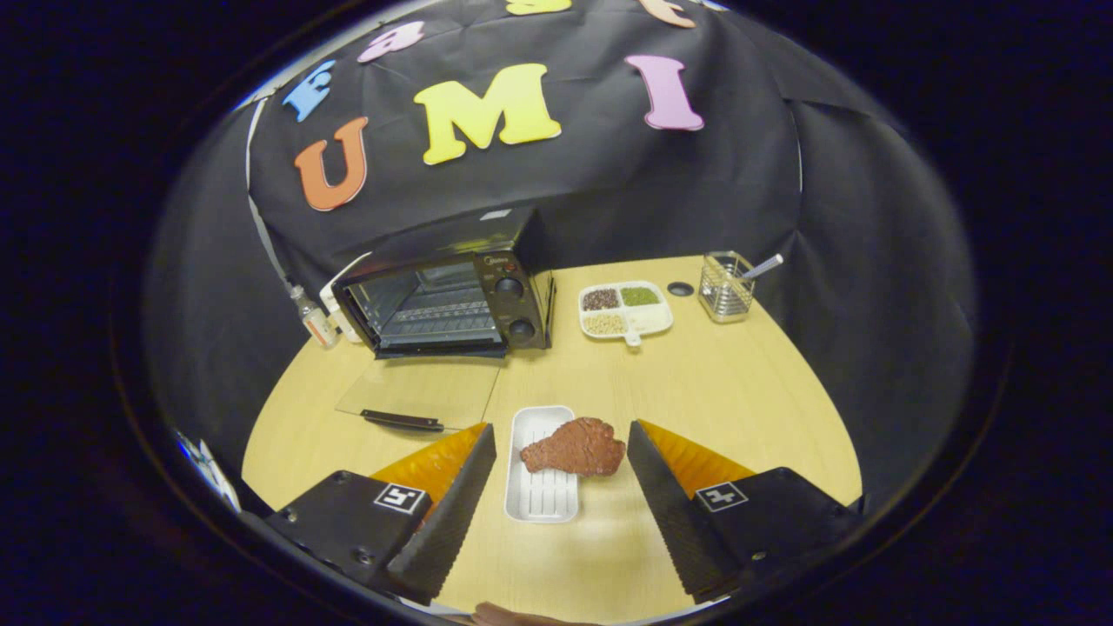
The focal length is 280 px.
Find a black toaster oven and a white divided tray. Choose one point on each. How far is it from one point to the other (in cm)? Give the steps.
Black toaster oven: at (446, 294), depth ≈ 56.3 cm
White divided tray: at (647, 318), depth ≈ 45.4 cm
Difference in the image plane ≈ 39.5 cm
Depth difference = 56.3 - 45.4 = 10.9 cm
Total distance = √(difference in the image plane² + depth difference²) = √(39.5² + 10.9²) = 41.0 cm
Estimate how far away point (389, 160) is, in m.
0.529
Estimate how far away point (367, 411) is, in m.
0.307
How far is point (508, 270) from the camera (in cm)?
33.2
